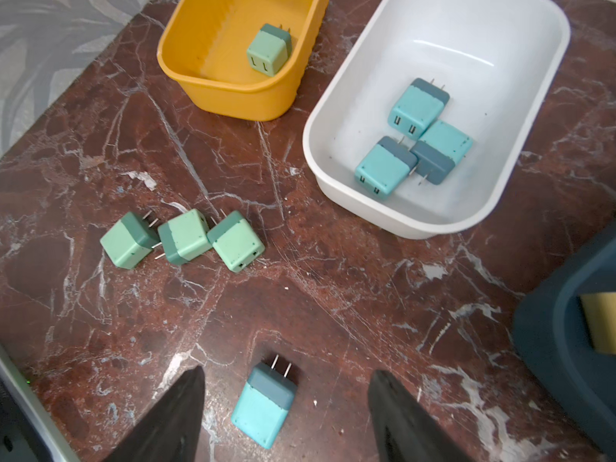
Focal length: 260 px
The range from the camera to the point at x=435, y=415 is 23 cm.
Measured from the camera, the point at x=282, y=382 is 22 cm away.
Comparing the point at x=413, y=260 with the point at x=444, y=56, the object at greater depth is the point at x=444, y=56.
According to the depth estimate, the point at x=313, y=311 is 25 cm from the camera.
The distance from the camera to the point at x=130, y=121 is 33 cm.
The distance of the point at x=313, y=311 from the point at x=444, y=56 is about 31 cm.
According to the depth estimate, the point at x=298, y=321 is 25 cm from the camera.
